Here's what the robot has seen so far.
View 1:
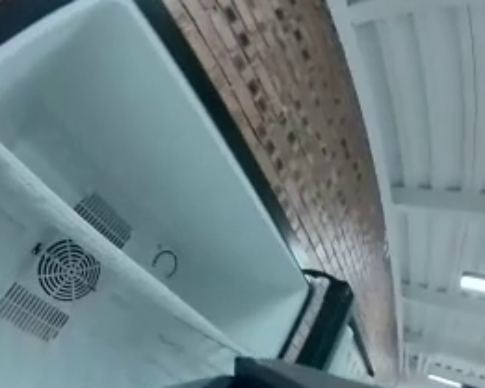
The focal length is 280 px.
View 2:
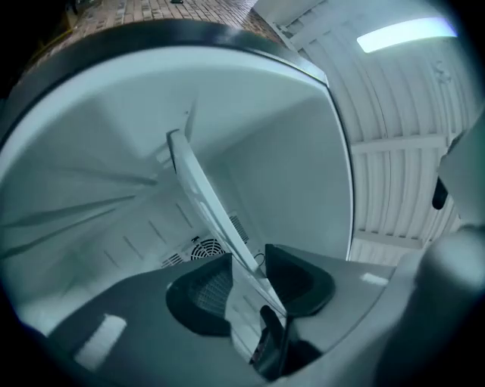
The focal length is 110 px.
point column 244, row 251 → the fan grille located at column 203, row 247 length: 0.16 metres
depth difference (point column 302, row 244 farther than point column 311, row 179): 0.06 metres
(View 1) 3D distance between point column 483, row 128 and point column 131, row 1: 2.15 metres
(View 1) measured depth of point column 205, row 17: 0.64 metres
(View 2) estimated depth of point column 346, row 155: 0.08 metres
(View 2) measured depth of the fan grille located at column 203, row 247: 0.20 metres
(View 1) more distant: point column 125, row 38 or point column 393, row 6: point column 393, row 6
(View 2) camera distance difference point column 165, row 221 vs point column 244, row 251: 0.10 metres
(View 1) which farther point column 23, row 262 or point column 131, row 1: point column 23, row 262
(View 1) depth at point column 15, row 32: 0.11 metres
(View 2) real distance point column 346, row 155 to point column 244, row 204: 0.20 metres
